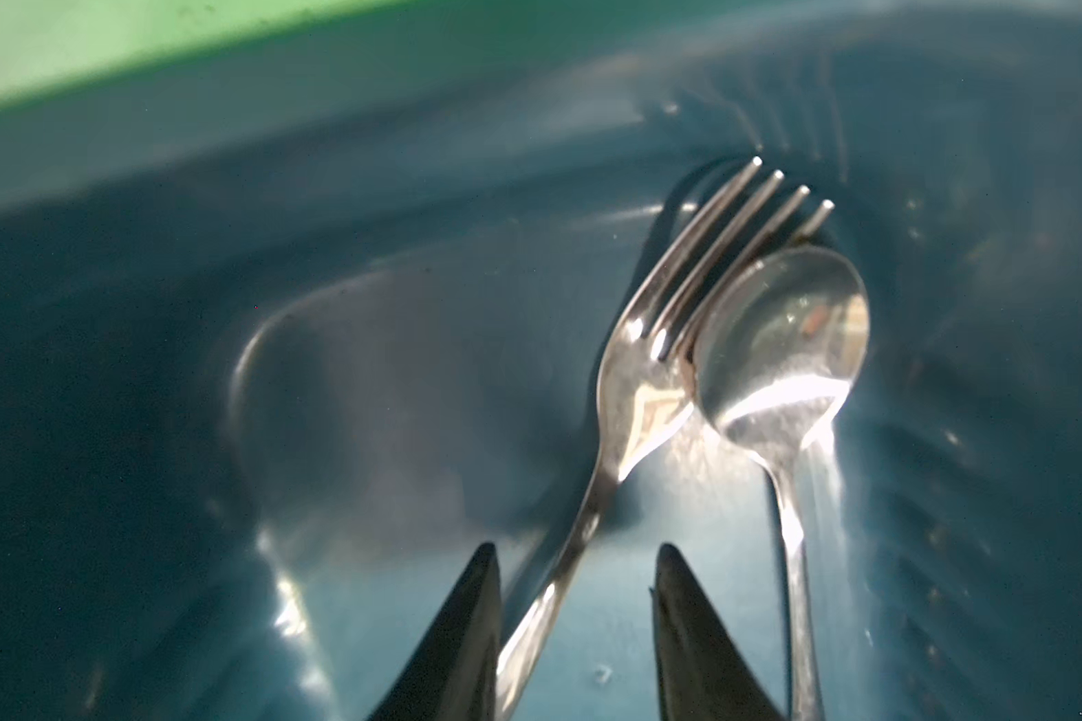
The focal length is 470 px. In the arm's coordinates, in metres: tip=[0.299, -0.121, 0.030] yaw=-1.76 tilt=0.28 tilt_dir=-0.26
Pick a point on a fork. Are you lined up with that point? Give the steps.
Fork: pixel (654, 359)
Going straight down, the gripper lands at: (577, 535)
Gap right in the picture ≈ 0.016 m
Gap up in the picture ≈ 0.040 m
Picture right, in the arm's axes = (cos(yaw), sin(yaw)) = (cos(-1.76), sin(-1.76)) = (-0.188, -0.982)
Picture up, in the arm's axes = (-sin(yaw), cos(yaw)) = (0.982, -0.188)
Move = gap right * picture right + gap up * picture up = 0.016 * (-0.188, -0.982) + 0.040 * (0.982, -0.188) = (0.036, -0.023) m
Target = tip + move = (0.299, -0.121) + (0.036, -0.023) = (0.335, -0.144) m
Length of the move = sqrt(0.036^2 + (-0.023)^2) = 0.043 m
Lined up (within 0.02 m)? 0.043 >= 0.02, so no
